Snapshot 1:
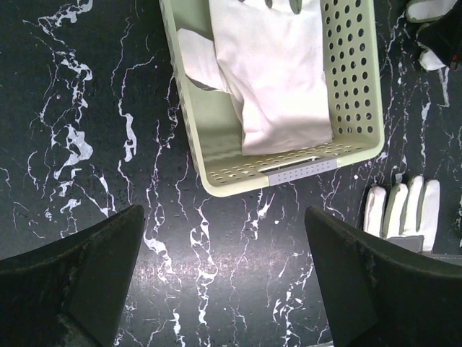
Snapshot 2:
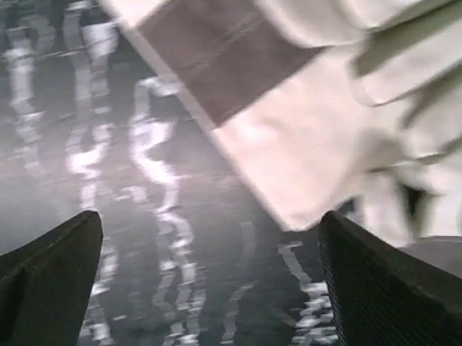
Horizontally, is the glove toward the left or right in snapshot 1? Right.
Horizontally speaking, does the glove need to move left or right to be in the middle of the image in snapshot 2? Left.
